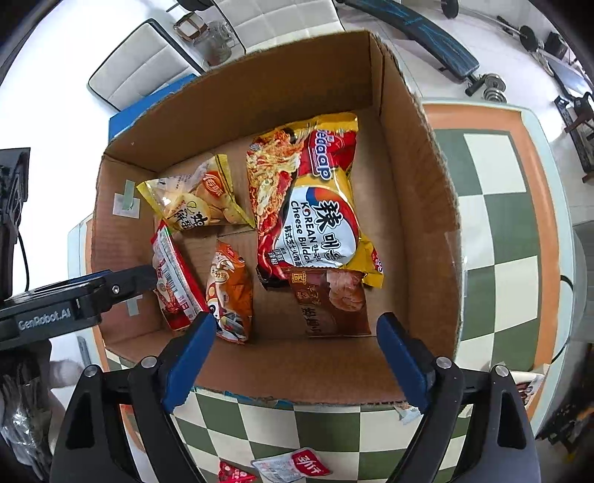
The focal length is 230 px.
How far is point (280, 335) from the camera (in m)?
0.220
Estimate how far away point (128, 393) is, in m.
0.049
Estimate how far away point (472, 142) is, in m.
0.159
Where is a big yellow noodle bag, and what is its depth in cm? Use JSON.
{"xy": [316, 208], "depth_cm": 16.5}
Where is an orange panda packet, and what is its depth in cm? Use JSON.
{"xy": [229, 293], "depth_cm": 20.8}
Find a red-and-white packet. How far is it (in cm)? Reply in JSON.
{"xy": [174, 274], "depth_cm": 22.5}
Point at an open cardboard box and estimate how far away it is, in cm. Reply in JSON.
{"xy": [419, 208], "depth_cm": 13.7}
